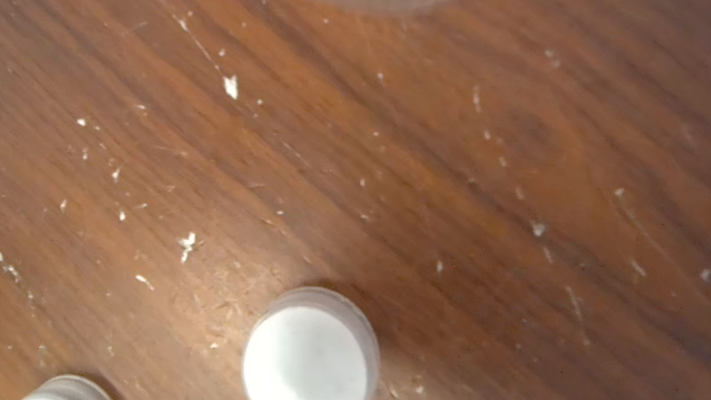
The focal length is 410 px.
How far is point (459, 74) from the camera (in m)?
0.120
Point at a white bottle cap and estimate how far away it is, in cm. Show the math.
Pixel: (312, 352)
Edge pixels: (252, 332), (370, 397)
Size in the image = √((370 - 252)² + (397 - 332)²) = 135 px
True size ≈ 3.7 cm
Distance = focal length × true size / size in the image = 410 × 3.7 / 135 = 11.2 cm
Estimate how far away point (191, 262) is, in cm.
13.8
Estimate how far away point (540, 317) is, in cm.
12.0
